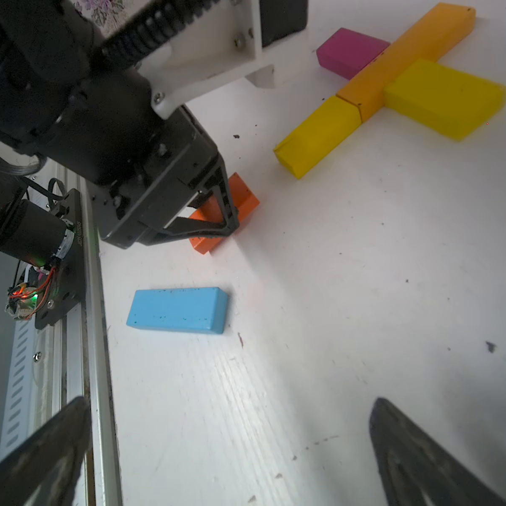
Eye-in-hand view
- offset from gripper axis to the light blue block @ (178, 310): Left by 0.03 metres, down by 0.04 metres.
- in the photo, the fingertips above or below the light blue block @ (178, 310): Below.
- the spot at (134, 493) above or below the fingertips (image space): Below.
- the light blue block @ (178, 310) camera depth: 0.21 metres.
